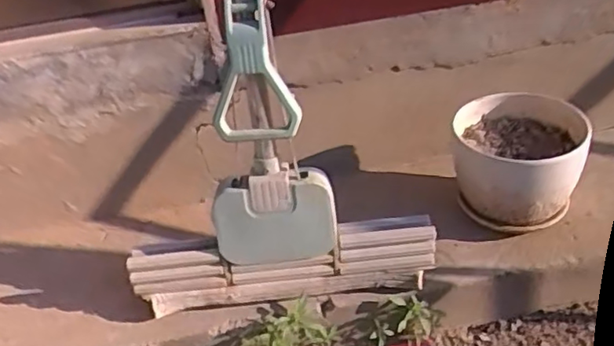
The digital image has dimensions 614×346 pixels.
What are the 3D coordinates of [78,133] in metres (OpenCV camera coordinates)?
(-0.329, -0.057, 0.907)

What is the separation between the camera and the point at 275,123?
0.681m

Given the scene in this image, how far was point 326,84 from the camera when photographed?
895 millimetres

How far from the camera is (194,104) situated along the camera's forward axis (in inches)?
35.69

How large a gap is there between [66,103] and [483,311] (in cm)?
62.6

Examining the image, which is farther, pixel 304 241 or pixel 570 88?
pixel 570 88

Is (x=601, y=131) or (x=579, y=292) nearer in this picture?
(x=579, y=292)

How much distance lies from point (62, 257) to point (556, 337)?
68.8cm

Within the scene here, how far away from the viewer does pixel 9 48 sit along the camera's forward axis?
0.824 meters

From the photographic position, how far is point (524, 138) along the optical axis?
84.1 centimetres

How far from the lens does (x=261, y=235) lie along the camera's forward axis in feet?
2.441

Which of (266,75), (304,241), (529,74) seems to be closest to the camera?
(266,75)

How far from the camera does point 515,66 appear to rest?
2.936 ft

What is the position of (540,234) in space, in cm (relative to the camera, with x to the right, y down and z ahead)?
(29.9, 7.9, 80.6)

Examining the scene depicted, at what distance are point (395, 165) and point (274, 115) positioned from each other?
335 mm

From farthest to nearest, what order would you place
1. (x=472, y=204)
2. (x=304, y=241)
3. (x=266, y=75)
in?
(x=472, y=204) → (x=304, y=241) → (x=266, y=75)

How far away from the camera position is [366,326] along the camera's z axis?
2.614 ft

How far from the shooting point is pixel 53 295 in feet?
2.810

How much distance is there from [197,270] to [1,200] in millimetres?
382

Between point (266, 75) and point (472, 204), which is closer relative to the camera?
point (266, 75)

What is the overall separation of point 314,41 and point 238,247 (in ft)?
0.965

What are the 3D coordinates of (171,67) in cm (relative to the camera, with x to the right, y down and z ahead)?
(-18.4, -14.3, 85.4)

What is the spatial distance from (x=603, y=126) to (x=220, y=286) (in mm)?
625
